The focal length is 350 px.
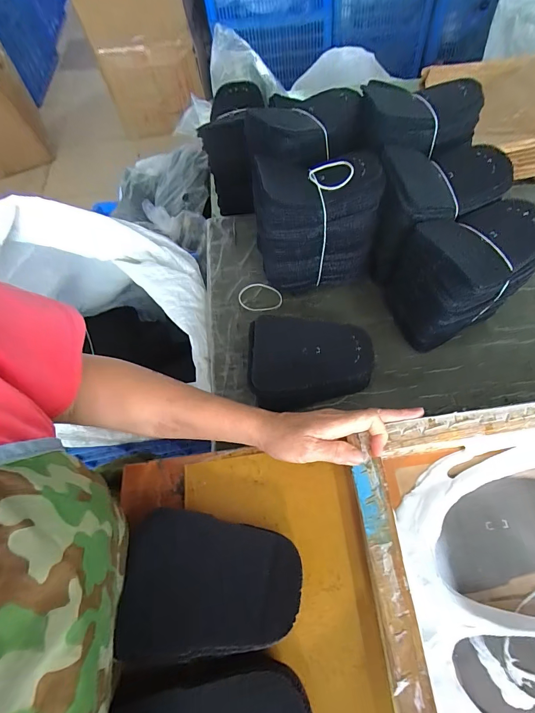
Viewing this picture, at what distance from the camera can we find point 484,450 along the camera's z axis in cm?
33.3

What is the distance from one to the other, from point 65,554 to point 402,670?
0.26 metres

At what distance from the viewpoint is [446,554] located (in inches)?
11.27

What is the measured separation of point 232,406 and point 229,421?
0.056 feet

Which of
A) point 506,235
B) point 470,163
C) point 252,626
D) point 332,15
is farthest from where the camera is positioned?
point 332,15

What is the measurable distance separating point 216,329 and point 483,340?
37.5cm

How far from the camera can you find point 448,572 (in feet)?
0.91

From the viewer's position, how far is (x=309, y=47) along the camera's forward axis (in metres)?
2.23

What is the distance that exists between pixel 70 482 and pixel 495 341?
0.51m

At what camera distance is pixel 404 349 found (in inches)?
18.25

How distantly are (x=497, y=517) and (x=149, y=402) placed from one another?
36.0 centimetres

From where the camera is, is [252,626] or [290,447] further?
[290,447]

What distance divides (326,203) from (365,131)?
0.13 m

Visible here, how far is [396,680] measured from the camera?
23.3 cm

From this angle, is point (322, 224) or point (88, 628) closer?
point (88, 628)

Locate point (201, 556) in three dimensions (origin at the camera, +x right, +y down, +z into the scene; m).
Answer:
(-0.053, 0.172, 0.284)

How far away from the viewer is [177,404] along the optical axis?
0.36 metres

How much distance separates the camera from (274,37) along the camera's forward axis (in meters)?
2.07

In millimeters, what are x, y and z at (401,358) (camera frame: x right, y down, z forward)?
(189, 7, 460)

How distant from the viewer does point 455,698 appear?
0.24m

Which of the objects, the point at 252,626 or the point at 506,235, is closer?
the point at 252,626

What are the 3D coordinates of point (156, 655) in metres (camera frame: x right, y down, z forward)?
(-0.082, 0.229, 0.253)

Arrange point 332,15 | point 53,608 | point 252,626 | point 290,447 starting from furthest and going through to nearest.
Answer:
point 332,15 > point 290,447 > point 252,626 > point 53,608
